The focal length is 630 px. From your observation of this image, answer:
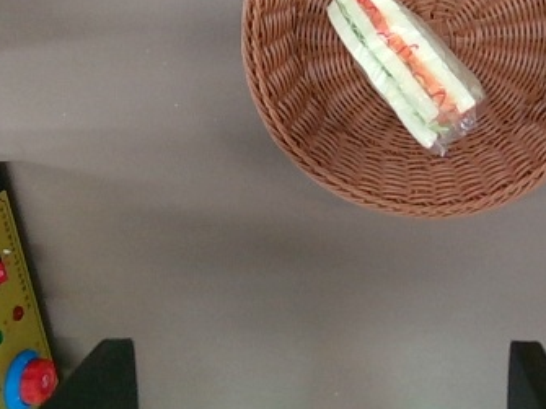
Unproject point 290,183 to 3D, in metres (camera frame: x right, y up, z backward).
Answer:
(0.018, 0.020, -0.597)

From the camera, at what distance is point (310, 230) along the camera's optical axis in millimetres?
617

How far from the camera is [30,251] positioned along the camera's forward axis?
682 millimetres

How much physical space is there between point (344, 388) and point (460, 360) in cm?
13.0

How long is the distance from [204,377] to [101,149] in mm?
277

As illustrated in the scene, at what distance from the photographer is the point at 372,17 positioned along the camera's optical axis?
0.450 metres

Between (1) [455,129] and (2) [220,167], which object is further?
(2) [220,167]

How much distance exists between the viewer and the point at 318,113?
540 mm

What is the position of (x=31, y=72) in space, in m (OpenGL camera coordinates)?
(-0.210, 0.118, -0.589)

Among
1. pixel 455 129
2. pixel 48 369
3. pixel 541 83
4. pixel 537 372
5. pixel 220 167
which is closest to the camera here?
pixel 537 372

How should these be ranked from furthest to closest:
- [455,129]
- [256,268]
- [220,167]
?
[256,268], [220,167], [455,129]

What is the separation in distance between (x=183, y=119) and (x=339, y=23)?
7.15 inches

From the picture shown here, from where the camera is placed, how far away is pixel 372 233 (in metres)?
0.607

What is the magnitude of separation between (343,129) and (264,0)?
0.136 meters

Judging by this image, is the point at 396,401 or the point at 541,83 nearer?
the point at 541,83

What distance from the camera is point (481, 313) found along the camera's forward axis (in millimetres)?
630

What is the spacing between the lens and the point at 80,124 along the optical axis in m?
0.605

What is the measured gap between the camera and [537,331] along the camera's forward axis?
63.0cm

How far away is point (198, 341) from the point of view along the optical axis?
2.310 feet

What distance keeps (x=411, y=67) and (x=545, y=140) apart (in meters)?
0.153

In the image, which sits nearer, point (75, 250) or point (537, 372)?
point (537, 372)

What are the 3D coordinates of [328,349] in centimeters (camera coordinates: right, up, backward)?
(6.0, -15.2, -68.2)

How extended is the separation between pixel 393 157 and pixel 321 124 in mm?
70
